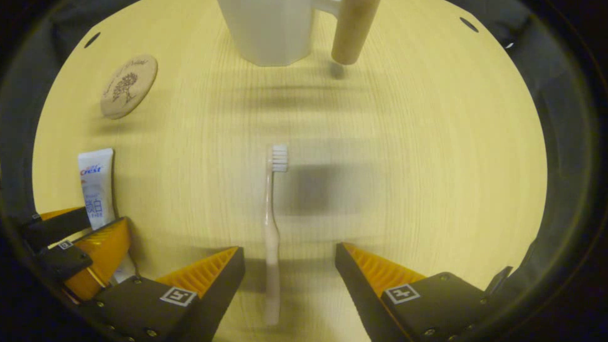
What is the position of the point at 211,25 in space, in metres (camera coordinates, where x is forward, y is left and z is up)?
(0.156, 0.109, 0.197)

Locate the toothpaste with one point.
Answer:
(96, 184)

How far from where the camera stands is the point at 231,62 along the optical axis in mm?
156

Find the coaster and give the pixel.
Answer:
(129, 86)

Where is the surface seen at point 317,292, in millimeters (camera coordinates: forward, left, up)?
(146, -13, -123)

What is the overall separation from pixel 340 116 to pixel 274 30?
96 millimetres

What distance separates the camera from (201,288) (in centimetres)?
7.8

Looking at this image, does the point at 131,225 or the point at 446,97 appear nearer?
the point at 131,225

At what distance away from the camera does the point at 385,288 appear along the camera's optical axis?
0.081m

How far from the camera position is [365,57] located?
0.165 m

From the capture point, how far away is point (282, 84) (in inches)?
6.20

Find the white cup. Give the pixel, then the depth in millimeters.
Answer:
(269, 13), 89 millimeters

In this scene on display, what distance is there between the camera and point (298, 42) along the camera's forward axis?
0.131m

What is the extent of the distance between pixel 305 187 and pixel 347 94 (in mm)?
97

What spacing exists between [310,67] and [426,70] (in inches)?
5.47

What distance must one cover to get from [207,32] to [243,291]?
1.024 ft

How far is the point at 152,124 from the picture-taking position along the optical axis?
14.6cm

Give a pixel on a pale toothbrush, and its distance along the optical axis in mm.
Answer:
[272,227], 148 mm

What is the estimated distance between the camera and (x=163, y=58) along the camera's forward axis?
149 mm

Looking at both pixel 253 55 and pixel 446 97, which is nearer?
pixel 253 55
